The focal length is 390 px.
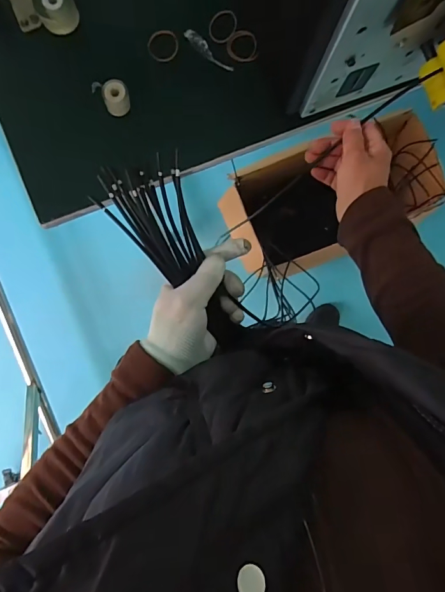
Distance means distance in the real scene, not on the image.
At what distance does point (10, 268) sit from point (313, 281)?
87.3 centimetres

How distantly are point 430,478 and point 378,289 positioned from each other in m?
0.27

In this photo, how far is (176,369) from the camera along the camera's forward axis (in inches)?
13.41

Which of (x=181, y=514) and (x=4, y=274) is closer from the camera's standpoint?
(x=181, y=514)

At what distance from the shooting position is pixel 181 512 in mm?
125

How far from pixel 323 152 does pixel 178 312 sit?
0.886 feet

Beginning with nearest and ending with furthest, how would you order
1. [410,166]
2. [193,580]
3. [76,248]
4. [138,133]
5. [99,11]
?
[193,580] < [99,11] < [138,133] < [410,166] < [76,248]

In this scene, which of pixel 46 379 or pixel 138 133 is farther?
pixel 46 379

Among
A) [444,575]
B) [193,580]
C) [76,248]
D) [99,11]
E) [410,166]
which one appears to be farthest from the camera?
[76,248]

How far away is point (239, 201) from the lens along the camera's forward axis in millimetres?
1016

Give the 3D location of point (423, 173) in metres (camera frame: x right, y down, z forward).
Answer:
(0.539, -0.329, 1.050)

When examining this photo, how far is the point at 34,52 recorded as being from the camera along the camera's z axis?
55.4 centimetres

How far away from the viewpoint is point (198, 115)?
0.66m

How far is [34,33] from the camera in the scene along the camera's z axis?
547 millimetres

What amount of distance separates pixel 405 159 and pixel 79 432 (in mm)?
1116

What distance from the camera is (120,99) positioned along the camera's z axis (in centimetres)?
51.6

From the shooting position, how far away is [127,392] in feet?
1.08

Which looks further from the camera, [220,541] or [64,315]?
[64,315]

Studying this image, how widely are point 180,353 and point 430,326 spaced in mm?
230

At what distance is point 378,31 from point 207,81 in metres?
0.33

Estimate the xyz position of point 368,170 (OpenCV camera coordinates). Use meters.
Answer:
(0.150, -0.129, 0.402)

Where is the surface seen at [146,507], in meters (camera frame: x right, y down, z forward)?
(-0.023, 0.064, 0.118)

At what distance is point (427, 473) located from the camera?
0.17 meters
